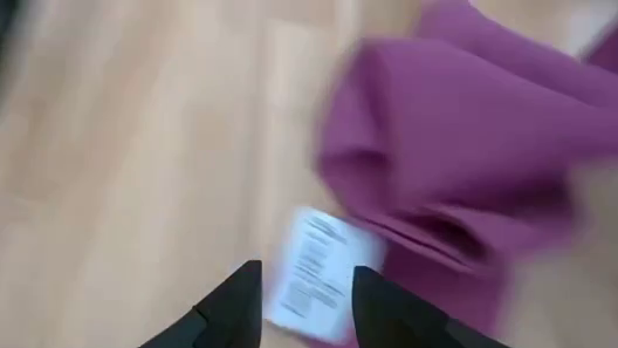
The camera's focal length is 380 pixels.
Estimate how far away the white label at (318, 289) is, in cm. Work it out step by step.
True span ≈ 5.7 cm
Opposite edges: (302, 335), (345, 220)
Apparent span = √((345 − 302)² + (335 − 220)²) = 123 px
Distance from the camera = focal length × true span / apparent span = 380 × 5.7 / 123 = 17.6 cm
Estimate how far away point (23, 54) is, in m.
0.205
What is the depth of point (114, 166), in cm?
18.5
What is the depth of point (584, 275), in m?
0.192
